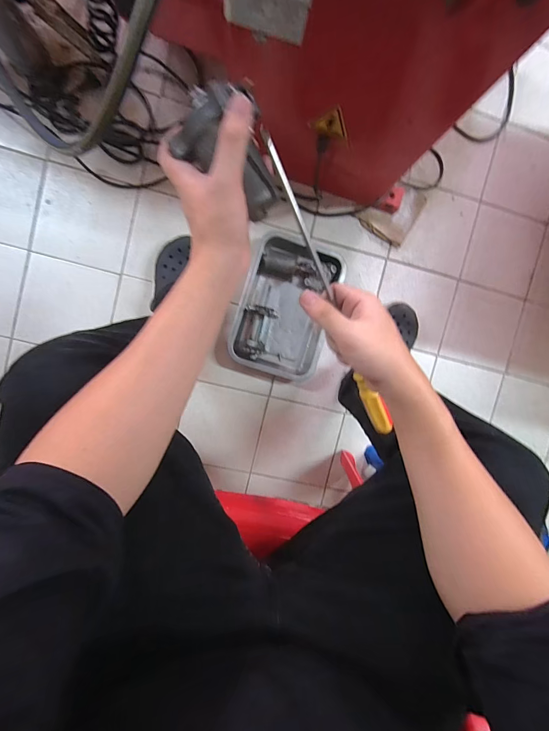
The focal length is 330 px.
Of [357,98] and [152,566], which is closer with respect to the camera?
[152,566]

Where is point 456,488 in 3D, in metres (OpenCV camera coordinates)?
(0.153, 0.103, 0.280)

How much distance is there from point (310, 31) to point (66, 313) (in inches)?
33.25

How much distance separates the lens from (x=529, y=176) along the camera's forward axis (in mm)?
878

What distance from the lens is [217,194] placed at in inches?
9.77

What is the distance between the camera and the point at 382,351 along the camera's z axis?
27.5 centimetres

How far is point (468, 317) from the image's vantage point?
0.890m

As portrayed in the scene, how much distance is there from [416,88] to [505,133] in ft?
1.018

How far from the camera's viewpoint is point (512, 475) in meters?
0.369

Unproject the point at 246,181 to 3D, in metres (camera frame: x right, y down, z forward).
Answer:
(-0.022, -0.148, 0.268)

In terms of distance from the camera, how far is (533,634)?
0.236 metres

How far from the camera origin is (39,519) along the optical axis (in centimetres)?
20.0

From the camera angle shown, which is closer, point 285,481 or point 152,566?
point 152,566

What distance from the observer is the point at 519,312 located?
903mm

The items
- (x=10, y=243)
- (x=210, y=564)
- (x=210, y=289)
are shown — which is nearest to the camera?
(x=210, y=289)

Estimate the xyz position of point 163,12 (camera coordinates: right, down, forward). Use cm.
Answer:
(-22.9, -72.9, 68.7)

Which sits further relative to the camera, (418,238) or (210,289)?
(418,238)

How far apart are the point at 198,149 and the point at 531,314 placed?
3.242 ft

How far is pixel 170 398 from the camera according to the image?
0.268m

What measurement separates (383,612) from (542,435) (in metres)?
0.932

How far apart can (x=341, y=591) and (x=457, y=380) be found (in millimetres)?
727

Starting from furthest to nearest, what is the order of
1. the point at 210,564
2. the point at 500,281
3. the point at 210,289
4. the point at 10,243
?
the point at 500,281 → the point at 10,243 → the point at 210,564 → the point at 210,289

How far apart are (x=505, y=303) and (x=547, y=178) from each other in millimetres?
342
